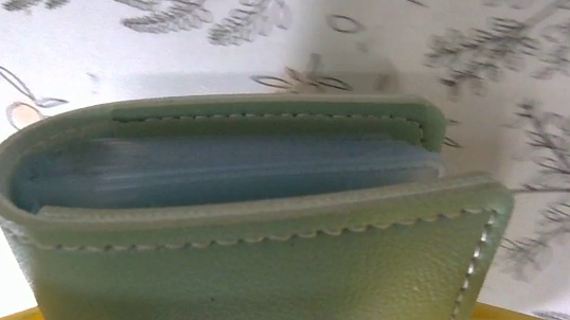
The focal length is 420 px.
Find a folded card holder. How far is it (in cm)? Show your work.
Location: (256, 277)
Edge pixels: (15, 254), (494, 254)
Size in pixels = 494 - 15 = 479 px
Actual size ≈ 6.5 cm
Distance from the camera = focal length * actual size / size in pixels = 420 * 6.5 / 479 = 5.7 cm
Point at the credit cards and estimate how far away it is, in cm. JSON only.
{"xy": [224, 170], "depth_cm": 7.0}
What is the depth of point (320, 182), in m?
0.071
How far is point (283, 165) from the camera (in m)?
0.071
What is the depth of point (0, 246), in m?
0.118
